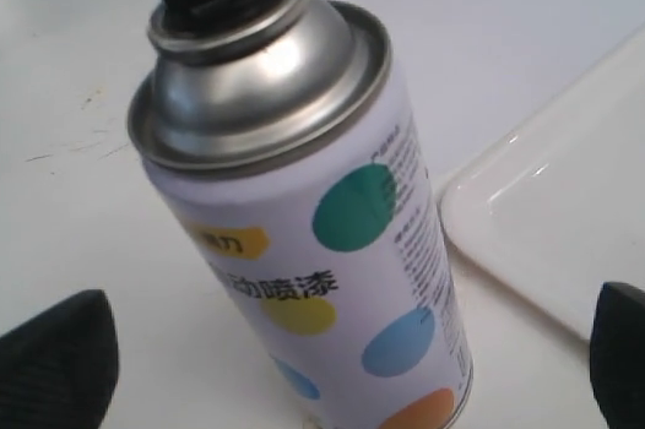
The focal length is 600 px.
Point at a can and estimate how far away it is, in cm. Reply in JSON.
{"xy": [319, 259], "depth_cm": 12.7}
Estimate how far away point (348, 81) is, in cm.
11.6
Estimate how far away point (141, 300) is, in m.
0.28
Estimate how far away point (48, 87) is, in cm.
44.5
